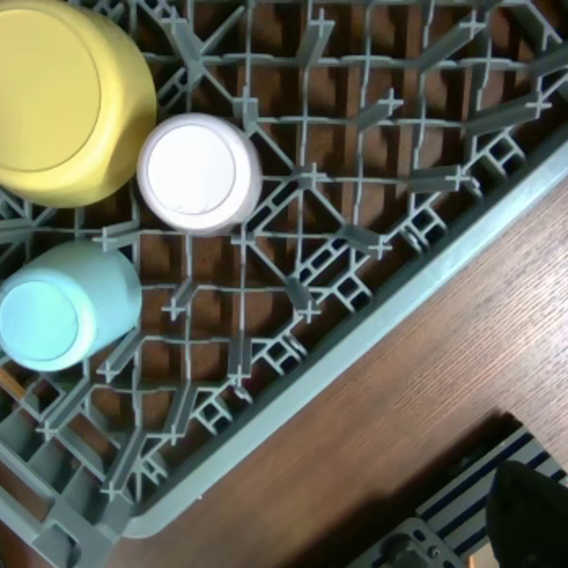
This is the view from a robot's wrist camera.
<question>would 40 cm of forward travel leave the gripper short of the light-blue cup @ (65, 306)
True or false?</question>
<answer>false</answer>
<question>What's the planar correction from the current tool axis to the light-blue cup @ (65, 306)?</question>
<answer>0.089 m left, 0.051 m down</answer>
